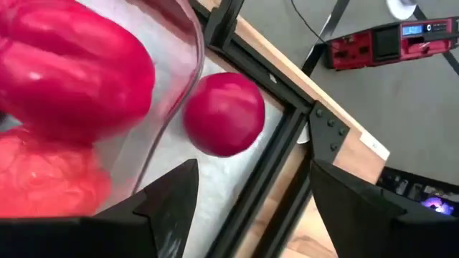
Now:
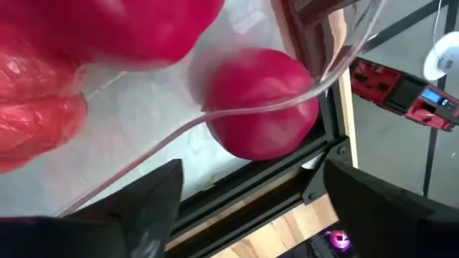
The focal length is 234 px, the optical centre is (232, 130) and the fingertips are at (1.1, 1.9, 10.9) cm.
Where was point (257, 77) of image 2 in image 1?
[207, 95]
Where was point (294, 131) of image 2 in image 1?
[253, 115]
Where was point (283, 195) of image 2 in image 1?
[302, 174]
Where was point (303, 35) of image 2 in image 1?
[227, 54]
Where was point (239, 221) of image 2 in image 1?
[280, 215]
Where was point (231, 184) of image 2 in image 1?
[249, 188]
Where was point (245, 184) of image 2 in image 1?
[260, 181]
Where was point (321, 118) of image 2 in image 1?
[286, 100]
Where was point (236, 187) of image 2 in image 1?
[254, 188]
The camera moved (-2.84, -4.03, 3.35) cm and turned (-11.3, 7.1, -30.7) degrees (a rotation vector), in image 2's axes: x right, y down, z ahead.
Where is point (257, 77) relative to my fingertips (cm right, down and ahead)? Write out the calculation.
In image 1: (207, 95)
Lens distortion: small
Corrected for the turn = (207, 95) rotated by (11.3, -7.1, 30.7) degrees = (212, 30)
Disparity in y = 30 - 77 = -47 px
Pixels from centre = 30 - 130 = -100 px
Depth = (focal length * move down - pixels from centre * move ahead) / disparity = (234 * (-4.03) - (-100) * 3.35) / (-47) = (-943.02 - (-335)) / (-47) = -608.02 / (-47) = 12.9 cm
Right of the camera = (x - centre x) * depth / focal length = (257 - 232) * 12.9 / 234 = 1.4 cm
Down from the camera = (y - centre y) * depth / focal length = (77 - 130) * 12.9 / 234 = -2.9 cm
Offset = (right, down, depth) - fingertips = (1.4, -2.9, 12.9) - (1.1, 1.9, 10.9) = (0.3, -4.8, 2.0) cm
Would the fingertips close on that exact spot? no
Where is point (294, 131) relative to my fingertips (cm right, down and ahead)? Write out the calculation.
In image 1: (253, 115)
Lens distortion: small
Corrected for the turn = (253, 115) rotated by (11.3, -7.1, 30.7) degrees = (243, 75)
Disparity in y = 75 - 131 = -56 px
Pixels from centre = 75 - 130 = -55 px
Depth = (focal length * move down - pixels from centre * move ahead) / disparity = (234 * (-4.03) - (-55) * 3.35) / (-56) = (-943.02 - (-184.25)) / (-56) = -758.77 / (-56) = 13.5 cm
Right of the camera = (x - centre x) * depth / focal length = (294 - 232) * 13.5 / 234 = 3.6 cm
Down from the camera = (y - centre y) * depth / focal length = (131 - 130) * 13.5 / 234 = 0.1 cm
Offset = (right, down, depth) - fingertips = (3.6, 0.1, 13.5) - (1.1, 1.9, 10.9) = (2.5, -1.8, 2.6) cm
Would the fingertips close on that exact spot? no
